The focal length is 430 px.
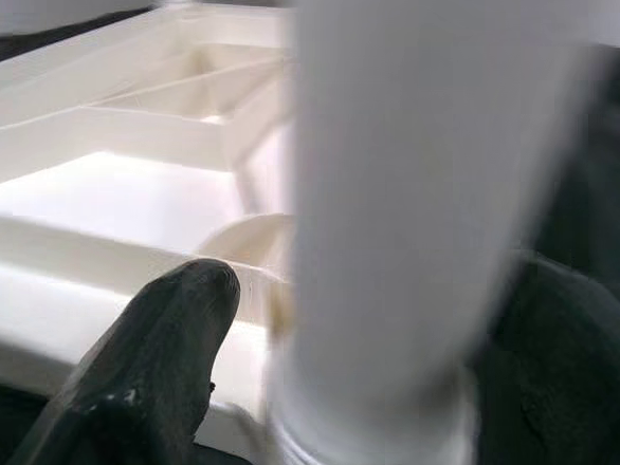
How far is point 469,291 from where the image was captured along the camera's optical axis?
67 mm

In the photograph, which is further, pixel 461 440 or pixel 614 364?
pixel 461 440

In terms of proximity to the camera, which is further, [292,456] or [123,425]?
[292,456]

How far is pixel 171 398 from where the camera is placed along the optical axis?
0.063 meters

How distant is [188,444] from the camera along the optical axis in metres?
0.065

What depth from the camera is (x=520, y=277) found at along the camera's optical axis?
72mm

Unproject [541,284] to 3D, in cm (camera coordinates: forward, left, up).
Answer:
(7.0, -3.8, -0.9)

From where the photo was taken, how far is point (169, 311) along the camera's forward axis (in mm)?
68

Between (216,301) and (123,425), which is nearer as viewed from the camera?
(123,425)

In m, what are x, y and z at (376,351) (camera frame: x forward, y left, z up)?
(0.067, -0.010, -0.019)

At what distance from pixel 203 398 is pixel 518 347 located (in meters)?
0.055

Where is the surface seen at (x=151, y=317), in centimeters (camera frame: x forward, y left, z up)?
(6.6, 2.4, -1.3)

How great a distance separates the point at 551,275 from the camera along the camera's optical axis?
70 mm

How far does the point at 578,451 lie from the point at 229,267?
6.9cm

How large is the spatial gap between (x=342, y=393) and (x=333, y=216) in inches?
1.32

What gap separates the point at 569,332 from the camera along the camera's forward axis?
6.5 centimetres

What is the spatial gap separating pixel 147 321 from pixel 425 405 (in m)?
0.049

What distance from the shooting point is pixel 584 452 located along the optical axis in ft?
0.203

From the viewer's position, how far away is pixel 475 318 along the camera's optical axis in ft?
0.233

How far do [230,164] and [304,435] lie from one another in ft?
0.642
